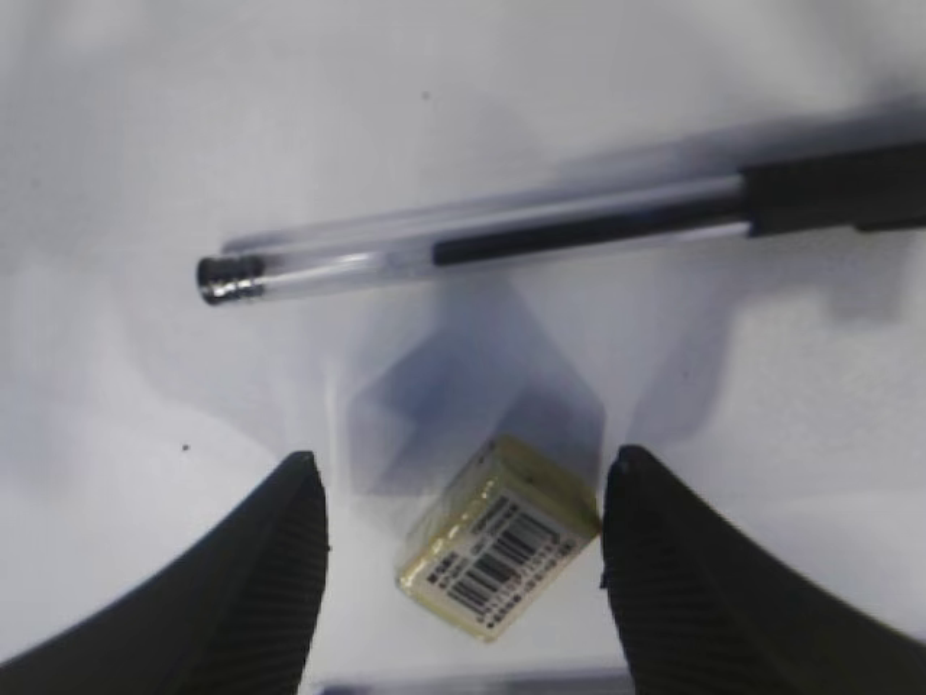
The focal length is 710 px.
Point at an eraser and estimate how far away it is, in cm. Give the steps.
Position in the image: (497, 537)
Endpoints: (424, 608), (565, 465)
Span in the image = sqrt((565 - 424)**2 + (608 - 465)**2) = 201 px
Physical span ~ 3.5 cm
Distance from the camera = focal length * physical span / span in the image = 710 * 3.5 / 201 = 12.4 cm
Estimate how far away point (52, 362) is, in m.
0.126
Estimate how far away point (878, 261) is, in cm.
10.8
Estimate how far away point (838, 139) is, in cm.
10.2
